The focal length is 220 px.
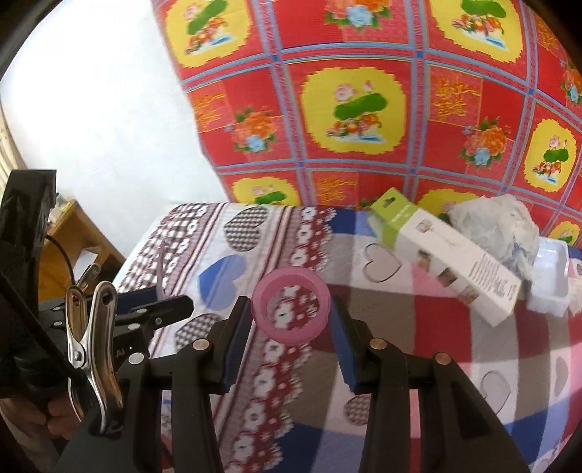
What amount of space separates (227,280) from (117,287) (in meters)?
0.245

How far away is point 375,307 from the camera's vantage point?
222mm

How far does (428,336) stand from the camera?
0.608ft

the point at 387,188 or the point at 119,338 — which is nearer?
the point at 119,338

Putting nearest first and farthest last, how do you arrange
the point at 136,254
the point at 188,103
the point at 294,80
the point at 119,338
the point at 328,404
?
1. the point at 119,338
2. the point at 328,404
3. the point at 294,80
4. the point at 188,103
5. the point at 136,254

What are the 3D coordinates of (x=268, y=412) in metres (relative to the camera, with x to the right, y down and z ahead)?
(-0.022, 0.162, 0.171)

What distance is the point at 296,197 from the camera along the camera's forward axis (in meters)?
0.341

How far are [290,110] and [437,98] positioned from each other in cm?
16.5

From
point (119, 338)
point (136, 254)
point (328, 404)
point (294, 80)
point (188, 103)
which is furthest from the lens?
point (136, 254)

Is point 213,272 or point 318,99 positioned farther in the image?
point 213,272

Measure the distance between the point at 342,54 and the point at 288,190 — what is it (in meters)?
0.212

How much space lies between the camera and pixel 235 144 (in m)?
0.282

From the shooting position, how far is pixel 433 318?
19.6cm

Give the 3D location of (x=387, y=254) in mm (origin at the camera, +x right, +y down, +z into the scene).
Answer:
(119, 13, 260)

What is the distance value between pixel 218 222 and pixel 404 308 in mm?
302

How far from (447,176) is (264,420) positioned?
1.125 ft

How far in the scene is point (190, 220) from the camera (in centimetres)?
37.3

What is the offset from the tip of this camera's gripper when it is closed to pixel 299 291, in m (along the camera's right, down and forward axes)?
(0.008, 0.018, 0.124)

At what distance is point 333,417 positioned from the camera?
0.518 ft

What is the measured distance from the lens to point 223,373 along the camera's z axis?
62 mm

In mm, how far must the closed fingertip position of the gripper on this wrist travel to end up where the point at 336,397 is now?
121

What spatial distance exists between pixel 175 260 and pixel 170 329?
0.118m

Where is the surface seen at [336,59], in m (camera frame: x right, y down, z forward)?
(0.044, -0.181, 0.162)

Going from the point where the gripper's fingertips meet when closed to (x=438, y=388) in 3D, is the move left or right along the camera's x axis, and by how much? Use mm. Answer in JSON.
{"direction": "right", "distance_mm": 45}

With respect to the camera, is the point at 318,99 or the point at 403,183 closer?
the point at 318,99

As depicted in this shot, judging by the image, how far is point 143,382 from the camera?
0.050m

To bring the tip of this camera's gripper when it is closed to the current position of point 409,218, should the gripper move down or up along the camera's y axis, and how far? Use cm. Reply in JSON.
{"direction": "up", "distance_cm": 6.6}
